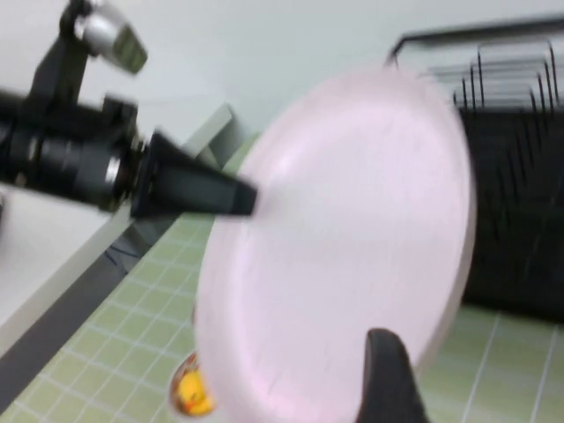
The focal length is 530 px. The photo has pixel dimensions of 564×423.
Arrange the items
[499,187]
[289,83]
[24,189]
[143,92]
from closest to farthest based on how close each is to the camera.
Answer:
[24,189], [499,187], [289,83], [143,92]

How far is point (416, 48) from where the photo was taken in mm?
696

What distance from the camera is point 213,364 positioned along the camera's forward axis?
1.055ft

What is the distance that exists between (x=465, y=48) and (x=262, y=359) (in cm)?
51.9

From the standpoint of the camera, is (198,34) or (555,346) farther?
(198,34)

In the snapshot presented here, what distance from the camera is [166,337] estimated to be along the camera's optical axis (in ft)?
2.012

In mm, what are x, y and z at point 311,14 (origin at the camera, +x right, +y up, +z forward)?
(43, 289, 744)

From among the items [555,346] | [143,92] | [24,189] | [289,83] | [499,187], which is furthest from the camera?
[143,92]

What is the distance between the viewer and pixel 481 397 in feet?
1.436

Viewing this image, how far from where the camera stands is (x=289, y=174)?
341 millimetres

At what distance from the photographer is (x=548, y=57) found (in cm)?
62.0

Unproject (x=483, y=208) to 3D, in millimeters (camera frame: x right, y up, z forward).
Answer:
(208, 15, 551)

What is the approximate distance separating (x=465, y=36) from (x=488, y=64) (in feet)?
0.160

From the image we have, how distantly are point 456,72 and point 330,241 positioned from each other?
0.478 m

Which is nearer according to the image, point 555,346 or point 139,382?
point 555,346

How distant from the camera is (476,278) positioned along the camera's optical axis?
487 millimetres

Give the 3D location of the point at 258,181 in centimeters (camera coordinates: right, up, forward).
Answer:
(-1.4, 2.7, 35.2)

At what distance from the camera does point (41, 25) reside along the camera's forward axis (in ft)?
3.553

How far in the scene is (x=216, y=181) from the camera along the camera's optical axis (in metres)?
0.322

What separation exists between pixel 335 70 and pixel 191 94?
1.080 ft

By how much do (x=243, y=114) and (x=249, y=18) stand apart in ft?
0.653

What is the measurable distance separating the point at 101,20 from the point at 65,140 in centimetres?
8.1

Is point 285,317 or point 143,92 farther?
point 143,92
